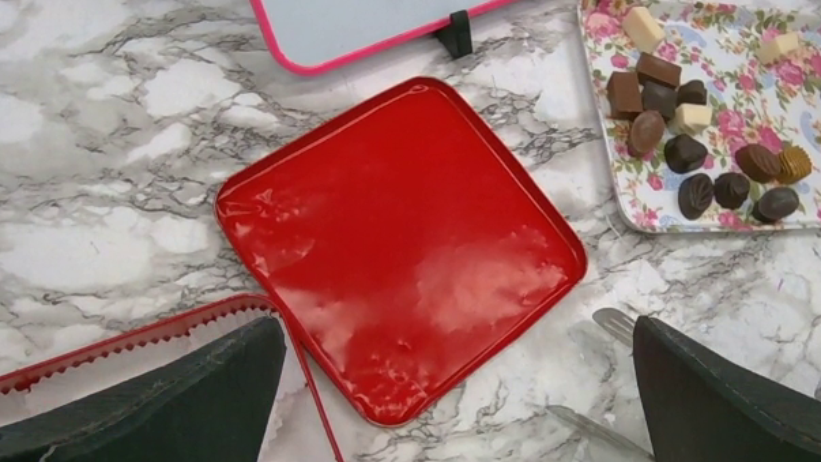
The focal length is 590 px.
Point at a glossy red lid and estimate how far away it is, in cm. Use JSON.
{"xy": [405, 241], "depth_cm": 38.3}
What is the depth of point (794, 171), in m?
0.470
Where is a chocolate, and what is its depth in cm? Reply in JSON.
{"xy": [697, 186], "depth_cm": 44.2}
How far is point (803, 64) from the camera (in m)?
0.539
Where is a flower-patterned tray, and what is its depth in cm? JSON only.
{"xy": [769, 112], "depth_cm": 50.7}
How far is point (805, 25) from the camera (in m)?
0.555
